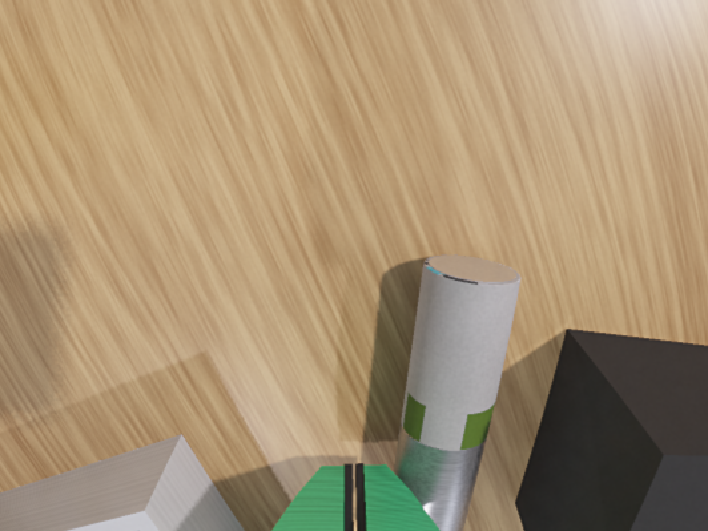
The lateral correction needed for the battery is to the right.
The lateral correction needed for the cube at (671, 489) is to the right.
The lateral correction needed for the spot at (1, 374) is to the left.
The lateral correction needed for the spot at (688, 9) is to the right.
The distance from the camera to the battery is 4.7 in.
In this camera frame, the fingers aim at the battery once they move up.
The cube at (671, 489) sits 3.5 in from the camera.
